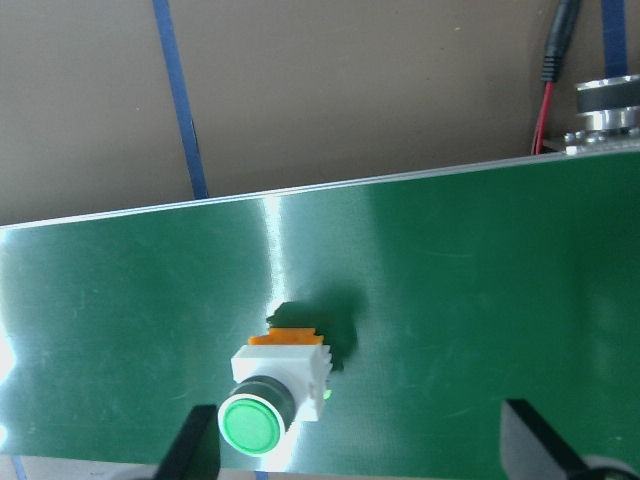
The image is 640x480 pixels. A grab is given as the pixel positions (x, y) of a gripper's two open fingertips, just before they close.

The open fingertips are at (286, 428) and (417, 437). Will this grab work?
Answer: No

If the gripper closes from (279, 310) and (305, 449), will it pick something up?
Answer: Yes

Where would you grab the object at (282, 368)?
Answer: [[220, 382], [343, 379]]

